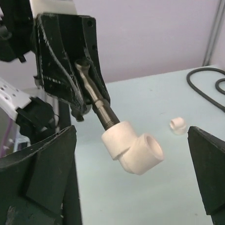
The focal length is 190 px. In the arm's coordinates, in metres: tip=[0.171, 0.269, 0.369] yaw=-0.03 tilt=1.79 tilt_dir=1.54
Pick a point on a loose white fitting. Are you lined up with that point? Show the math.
Loose white fitting: pixel (176, 125)
Where the gripper would land if it went straight down: (132, 172)
Gap right in the picture ~ 0.127 m
Gap up in the picture ~ 0.307 m
Picture right, in the arm's axes = (cos(yaw), sin(yaw)) = (cos(-0.03), sin(-0.03)) = (1.000, -0.030)
Picture up, in the arm's axes = (-sin(yaw), cos(yaw)) = (0.030, 1.000)
Move = gap right * picture right + gap up * picture up = 0.127 * (1.000, -0.030) + 0.307 * (0.030, 1.000) = (0.136, 0.303) m
Target = tip + move = (0.171, 0.269) + (0.136, 0.303) = (0.307, 0.572) m
Distance to move = sqrt(0.136**2 + 0.303**2) = 0.332 m
Lined up (within 0.02 m)? 0.332 >= 0.02, so no
